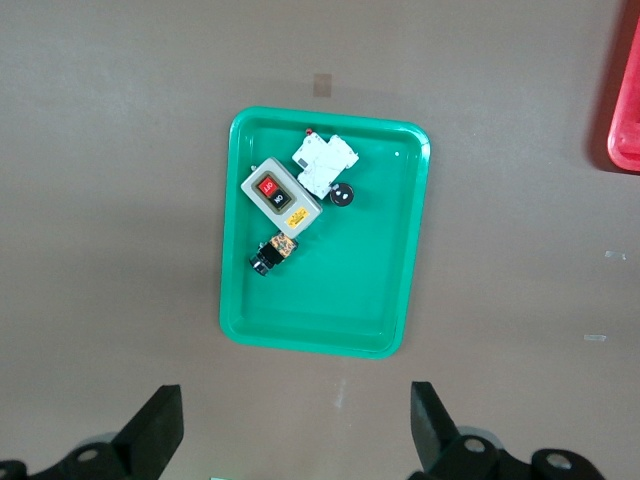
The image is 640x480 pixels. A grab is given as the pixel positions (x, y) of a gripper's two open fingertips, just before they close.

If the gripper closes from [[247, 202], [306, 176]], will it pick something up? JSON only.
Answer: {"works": true}

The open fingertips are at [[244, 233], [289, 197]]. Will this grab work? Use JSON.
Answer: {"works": false, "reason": "finger_hits_object"}

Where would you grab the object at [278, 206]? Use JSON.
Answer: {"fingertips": [[263, 216], [306, 177]]}

